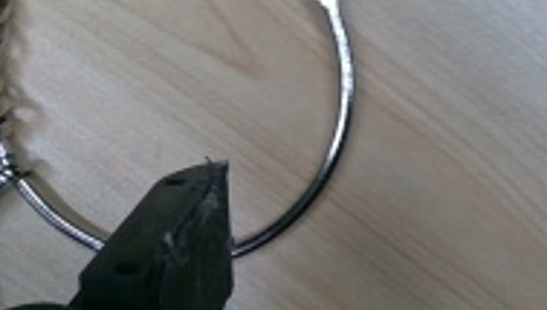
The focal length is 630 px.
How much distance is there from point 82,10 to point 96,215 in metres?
0.05

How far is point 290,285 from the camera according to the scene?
152mm

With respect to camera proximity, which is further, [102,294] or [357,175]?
[357,175]

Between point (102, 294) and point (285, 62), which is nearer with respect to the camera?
point (102, 294)

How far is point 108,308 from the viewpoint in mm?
70

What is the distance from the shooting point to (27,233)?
0.16 metres

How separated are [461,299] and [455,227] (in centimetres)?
1.8

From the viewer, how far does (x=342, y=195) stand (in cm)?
15.0

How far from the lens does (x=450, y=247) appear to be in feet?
0.49

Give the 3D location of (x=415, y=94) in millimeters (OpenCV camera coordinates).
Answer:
(34, -14, 148)

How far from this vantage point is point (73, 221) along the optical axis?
0.513ft

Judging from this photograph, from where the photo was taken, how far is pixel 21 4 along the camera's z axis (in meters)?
0.16

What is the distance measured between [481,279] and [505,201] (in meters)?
0.02

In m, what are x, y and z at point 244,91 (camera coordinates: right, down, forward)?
(-0.006, -0.015, 0.152)

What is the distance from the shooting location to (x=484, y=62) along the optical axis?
0.15 m

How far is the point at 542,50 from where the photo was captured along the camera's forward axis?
0.14m

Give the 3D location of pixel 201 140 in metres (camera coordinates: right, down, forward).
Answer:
(-0.017, -0.003, 0.153)

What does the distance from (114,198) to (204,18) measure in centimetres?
4.8

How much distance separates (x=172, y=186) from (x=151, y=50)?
6.5cm
